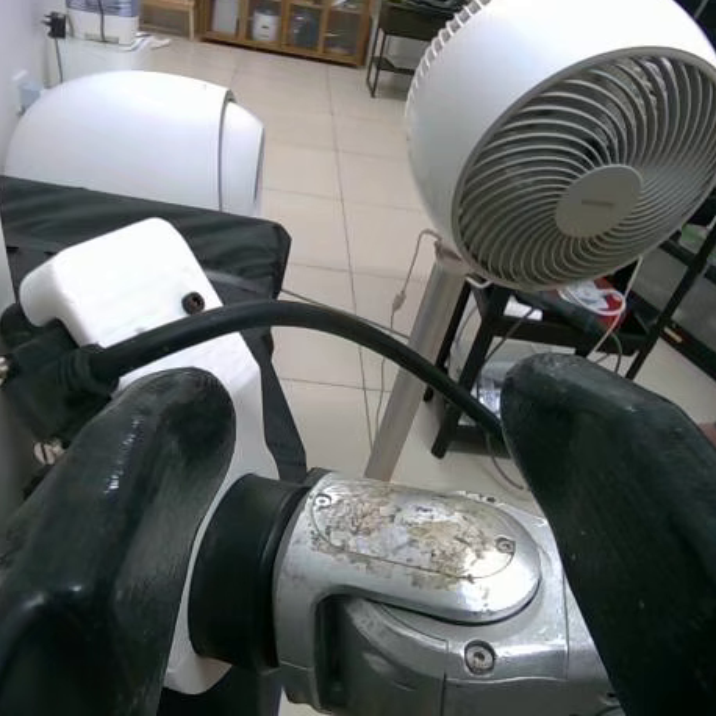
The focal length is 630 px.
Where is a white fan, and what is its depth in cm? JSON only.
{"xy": [571, 124], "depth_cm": 45.8}
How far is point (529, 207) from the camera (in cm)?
52.7
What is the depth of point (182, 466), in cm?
8.1
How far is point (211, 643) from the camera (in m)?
0.149
